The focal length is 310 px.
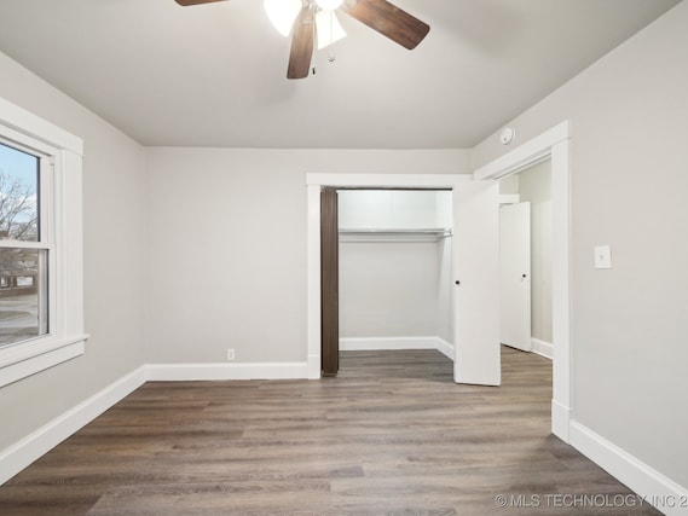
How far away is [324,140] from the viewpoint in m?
2.98

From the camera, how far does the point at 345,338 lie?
426 centimetres

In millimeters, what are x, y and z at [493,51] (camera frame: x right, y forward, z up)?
(812, 1739, 1133)

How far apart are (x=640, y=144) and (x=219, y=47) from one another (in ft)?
7.45

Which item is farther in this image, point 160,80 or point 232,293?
point 232,293

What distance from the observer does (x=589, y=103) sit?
1.96 m

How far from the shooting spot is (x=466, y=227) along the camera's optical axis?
124 inches

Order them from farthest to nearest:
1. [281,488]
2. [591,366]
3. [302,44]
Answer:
[591,366], [281,488], [302,44]

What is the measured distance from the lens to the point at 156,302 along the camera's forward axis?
3059 mm

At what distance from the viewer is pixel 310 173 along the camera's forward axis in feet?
10.4

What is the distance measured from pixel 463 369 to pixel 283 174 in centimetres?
267

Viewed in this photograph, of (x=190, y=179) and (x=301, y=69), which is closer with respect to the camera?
(x=301, y=69)

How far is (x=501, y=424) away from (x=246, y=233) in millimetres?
2755

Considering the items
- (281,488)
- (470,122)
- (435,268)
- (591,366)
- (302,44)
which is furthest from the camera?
(435,268)

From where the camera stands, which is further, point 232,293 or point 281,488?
point 232,293

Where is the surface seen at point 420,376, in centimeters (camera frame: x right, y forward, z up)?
(79, 332, -125)

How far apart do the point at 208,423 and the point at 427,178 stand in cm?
297

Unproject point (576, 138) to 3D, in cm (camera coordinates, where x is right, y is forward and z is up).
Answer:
(147, 206, 76)

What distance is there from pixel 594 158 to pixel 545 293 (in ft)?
8.98

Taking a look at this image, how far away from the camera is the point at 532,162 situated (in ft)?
8.33

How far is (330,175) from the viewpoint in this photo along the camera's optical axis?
3.17m

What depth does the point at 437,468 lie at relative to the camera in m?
1.86

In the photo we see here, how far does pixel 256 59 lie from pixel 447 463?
263 cm
